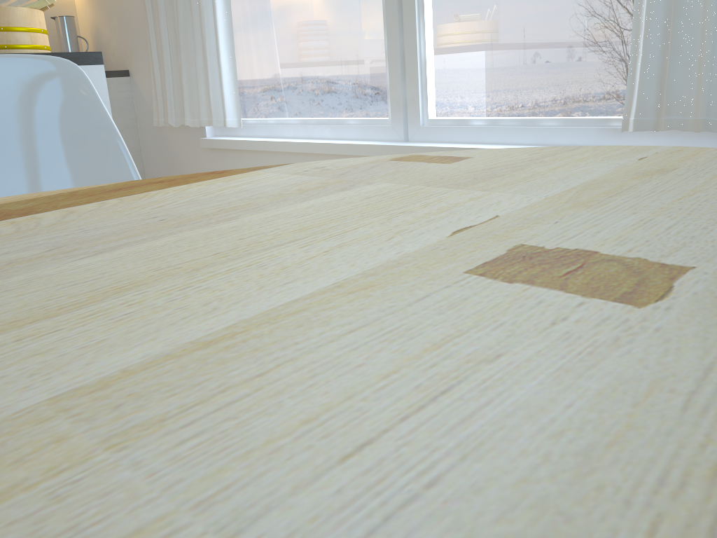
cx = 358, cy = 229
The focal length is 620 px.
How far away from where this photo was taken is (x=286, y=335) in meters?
0.25

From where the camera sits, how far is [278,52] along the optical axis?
3031 millimetres

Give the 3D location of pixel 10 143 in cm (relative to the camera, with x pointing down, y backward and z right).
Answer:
(-15, -105, -59)

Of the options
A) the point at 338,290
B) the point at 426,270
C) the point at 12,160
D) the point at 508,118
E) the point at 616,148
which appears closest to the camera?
the point at 338,290

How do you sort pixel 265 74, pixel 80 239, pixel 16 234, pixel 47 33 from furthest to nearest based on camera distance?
pixel 265 74, pixel 47 33, pixel 16 234, pixel 80 239

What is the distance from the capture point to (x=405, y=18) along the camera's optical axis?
2442 mm

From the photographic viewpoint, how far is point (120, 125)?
3855 millimetres

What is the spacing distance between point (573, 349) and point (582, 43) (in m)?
2.03

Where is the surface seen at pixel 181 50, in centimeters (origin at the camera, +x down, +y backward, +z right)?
(-92, -319, -91)

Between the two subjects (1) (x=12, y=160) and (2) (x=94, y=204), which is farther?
(1) (x=12, y=160)

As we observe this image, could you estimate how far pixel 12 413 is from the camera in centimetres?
21

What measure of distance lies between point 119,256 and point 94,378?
18cm

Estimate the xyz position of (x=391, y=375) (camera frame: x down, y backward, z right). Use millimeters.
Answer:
(50, -215, 11)

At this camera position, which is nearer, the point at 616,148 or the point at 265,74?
the point at 616,148

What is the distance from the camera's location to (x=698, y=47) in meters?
1.63

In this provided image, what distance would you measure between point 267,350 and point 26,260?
0.24 meters

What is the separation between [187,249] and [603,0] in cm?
194

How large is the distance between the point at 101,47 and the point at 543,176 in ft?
13.4

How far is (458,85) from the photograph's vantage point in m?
2.38

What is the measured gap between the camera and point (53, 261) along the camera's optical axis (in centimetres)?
39

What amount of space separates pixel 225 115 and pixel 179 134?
0.65 metres

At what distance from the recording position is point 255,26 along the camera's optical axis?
3.10 m
